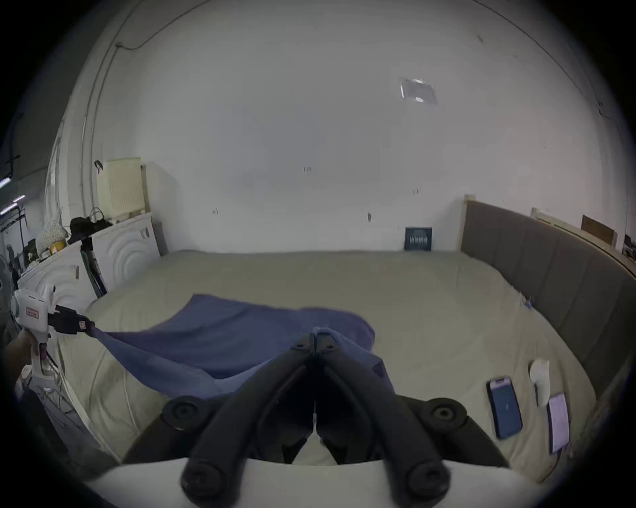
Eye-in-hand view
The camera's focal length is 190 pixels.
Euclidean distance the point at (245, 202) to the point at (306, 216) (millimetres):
357
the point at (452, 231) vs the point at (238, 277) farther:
point at (452, 231)
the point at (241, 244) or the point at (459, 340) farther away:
point at (241, 244)
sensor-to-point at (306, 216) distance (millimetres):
1048
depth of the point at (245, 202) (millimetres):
997
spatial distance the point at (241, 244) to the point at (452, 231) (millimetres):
1383
